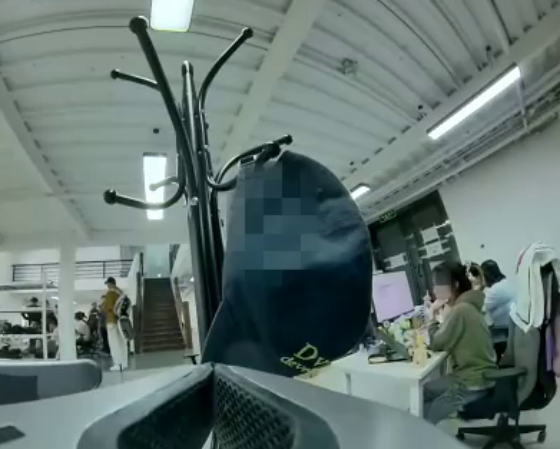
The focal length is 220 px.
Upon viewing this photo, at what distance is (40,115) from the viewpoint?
41.84 inches

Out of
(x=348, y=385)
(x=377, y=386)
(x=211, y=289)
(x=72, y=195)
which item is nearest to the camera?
(x=211, y=289)

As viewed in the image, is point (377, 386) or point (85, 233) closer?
point (377, 386)

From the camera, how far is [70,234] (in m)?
2.76

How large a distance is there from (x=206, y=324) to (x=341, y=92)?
235.2 centimetres

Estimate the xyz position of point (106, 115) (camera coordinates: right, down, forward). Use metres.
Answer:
(-1.405, -1.032, 1.430)

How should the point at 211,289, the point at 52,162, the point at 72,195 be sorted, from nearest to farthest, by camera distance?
1. the point at 211,289
2. the point at 52,162
3. the point at 72,195

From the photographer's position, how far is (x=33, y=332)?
1.65 meters

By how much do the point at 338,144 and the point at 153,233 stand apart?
337.5 cm

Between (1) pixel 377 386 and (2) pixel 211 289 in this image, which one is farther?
(1) pixel 377 386

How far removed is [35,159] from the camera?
1.23m

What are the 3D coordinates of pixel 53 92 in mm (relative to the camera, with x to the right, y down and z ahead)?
(-1610, -1155, 998)

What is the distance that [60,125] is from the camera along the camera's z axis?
125.3 cm

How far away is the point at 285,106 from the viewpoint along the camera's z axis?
204.6 cm

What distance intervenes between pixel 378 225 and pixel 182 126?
5.01m

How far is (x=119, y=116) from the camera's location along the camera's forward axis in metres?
1.51

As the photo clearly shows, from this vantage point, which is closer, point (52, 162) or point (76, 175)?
point (52, 162)

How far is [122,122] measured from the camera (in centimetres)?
157.0

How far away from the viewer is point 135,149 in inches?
75.01

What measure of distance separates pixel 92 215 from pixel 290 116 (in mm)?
3188

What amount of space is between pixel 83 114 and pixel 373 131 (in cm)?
301.8

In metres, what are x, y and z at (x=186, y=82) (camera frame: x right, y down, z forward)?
(-0.182, -0.321, 0.415)

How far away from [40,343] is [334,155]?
5.45 meters
